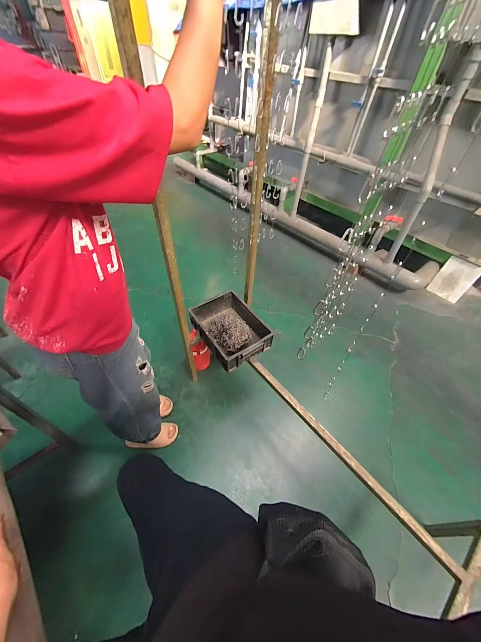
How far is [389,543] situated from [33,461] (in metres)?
1.421

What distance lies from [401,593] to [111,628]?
1.012 metres

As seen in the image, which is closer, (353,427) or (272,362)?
(353,427)

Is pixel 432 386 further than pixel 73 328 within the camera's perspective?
Yes

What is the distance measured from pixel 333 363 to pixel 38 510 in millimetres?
1515

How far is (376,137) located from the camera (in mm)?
1905

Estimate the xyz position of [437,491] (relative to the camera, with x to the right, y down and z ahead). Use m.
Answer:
(0.877, 0.761, 1.144)

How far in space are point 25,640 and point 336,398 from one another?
1384mm

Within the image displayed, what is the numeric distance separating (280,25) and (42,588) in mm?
3163

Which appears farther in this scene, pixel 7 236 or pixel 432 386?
pixel 432 386

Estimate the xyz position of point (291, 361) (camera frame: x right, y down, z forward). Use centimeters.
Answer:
(31.8, 24.9, 159.2)

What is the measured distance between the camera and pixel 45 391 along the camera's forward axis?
129.4 centimetres

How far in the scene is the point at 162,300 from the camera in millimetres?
1898

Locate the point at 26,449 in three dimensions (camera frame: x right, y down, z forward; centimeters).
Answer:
(-102.7, 61.6, 123.2)

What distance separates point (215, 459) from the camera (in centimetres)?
117.8

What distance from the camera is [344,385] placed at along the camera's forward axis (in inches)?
57.74

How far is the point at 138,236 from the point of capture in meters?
2.079

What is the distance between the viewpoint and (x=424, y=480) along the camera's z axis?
3.857ft

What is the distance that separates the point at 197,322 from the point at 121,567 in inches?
38.21

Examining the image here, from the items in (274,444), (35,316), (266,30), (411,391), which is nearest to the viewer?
(35,316)

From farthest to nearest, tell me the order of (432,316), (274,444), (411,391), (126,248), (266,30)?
(126,248)
(432,316)
(411,391)
(274,444)
(266,30)

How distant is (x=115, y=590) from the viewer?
0.922 metres

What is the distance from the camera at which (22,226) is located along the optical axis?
400 mm
